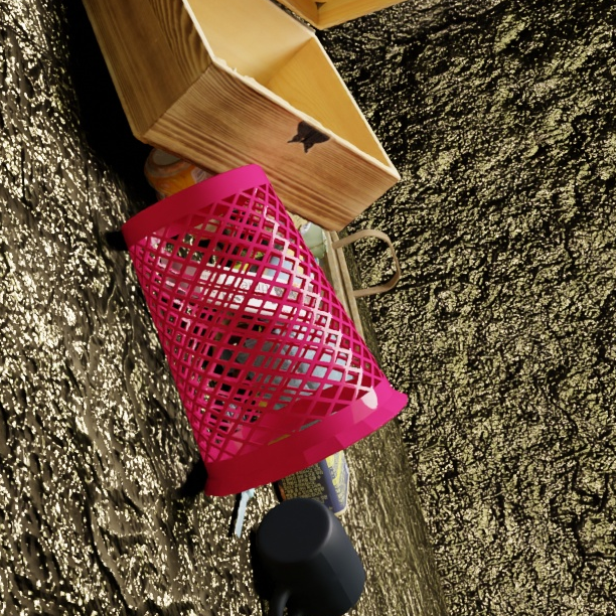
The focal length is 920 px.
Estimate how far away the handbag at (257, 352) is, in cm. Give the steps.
Opposite edges: (270, 266), (270, 411)
Physical size ≈ 15.1 cm
Size in pixels = 411 - 266 = 145 px
Depth = focal length * physical size / size in pixels = 920 * 15.1 / 145 = 95.8 cm
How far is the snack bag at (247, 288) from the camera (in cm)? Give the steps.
Opposite edges: (164, 268), (319, 294)
Physical size ≈ 14.7 cm
Size in pixels = sqrt((319 - 164)^2 + (294 - 268)^2) = 157 px
Depth = focal length * physical size / size in pixels = 920 * 14.7 / 157 = 86.1 cm
